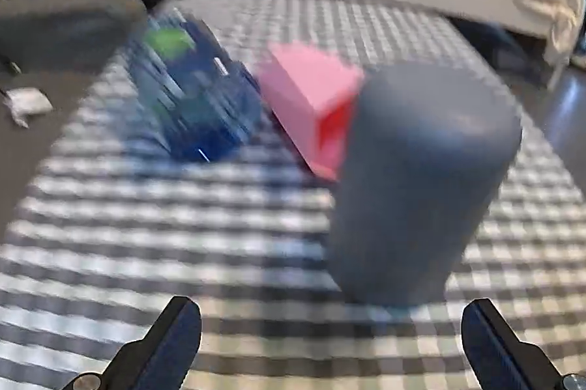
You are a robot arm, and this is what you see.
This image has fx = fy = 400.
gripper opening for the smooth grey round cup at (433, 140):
6cm.
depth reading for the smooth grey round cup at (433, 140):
13cm.
